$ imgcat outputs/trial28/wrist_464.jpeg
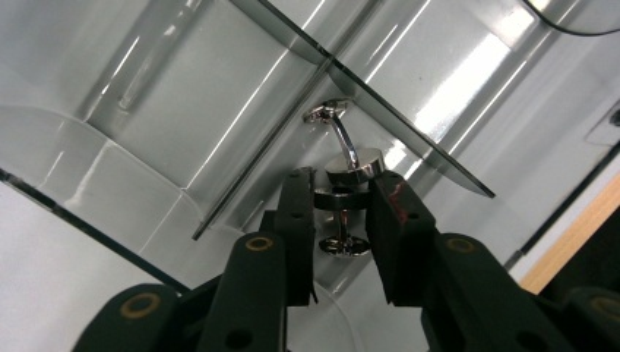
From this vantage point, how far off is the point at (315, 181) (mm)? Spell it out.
ninety-eight millimetres
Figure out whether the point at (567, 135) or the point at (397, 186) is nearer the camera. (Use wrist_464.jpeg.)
the point at (397, 186)
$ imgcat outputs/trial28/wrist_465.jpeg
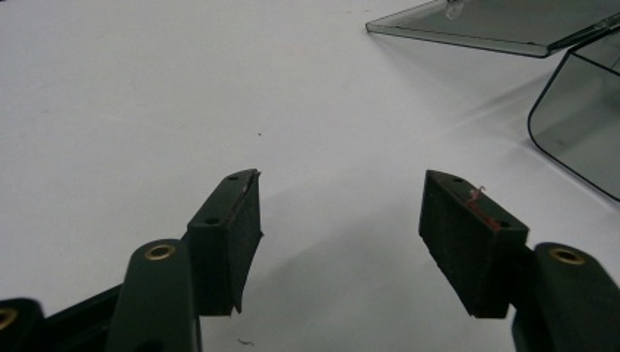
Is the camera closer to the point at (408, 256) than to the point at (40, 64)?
yep
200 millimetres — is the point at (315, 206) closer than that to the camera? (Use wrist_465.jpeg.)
yep
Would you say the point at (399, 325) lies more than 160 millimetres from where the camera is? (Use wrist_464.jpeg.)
nope
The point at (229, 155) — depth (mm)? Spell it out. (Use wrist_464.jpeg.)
one hundred six millimetres
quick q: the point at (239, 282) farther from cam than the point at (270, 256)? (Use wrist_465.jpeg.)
nope
